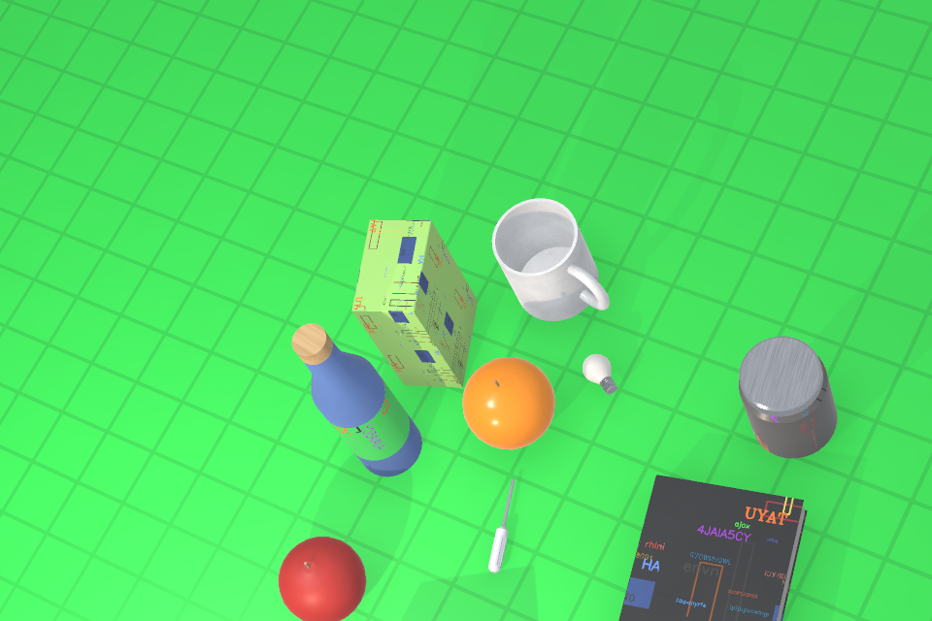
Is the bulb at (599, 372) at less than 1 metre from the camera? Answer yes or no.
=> No.
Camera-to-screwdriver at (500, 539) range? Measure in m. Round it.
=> 1.8
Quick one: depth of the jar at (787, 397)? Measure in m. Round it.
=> 1.7
